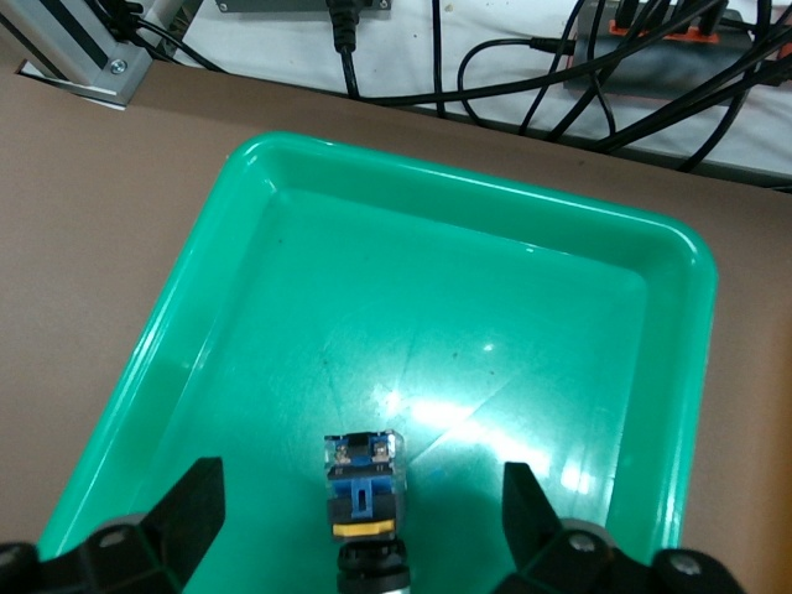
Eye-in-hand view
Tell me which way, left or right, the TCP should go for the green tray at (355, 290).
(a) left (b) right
a
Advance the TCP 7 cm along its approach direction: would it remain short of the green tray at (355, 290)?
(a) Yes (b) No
a
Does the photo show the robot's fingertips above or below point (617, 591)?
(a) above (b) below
a
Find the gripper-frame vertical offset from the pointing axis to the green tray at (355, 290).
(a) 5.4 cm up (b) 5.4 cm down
a
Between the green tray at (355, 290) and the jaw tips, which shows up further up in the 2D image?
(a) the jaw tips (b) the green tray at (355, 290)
b
